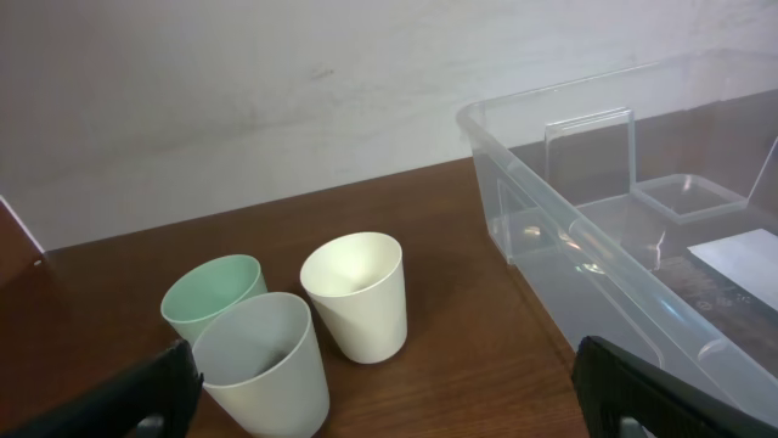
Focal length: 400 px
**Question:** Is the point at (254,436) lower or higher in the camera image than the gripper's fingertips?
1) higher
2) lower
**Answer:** 2

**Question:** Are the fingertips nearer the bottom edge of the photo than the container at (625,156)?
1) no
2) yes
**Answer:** 2

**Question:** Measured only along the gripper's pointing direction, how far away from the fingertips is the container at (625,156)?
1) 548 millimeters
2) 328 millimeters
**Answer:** 2

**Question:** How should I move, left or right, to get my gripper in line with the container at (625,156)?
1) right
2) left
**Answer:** 1

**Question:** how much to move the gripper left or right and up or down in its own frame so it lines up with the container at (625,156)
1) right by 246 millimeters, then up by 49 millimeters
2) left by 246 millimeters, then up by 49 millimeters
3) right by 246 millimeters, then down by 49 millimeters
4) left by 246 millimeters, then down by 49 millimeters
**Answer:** 3

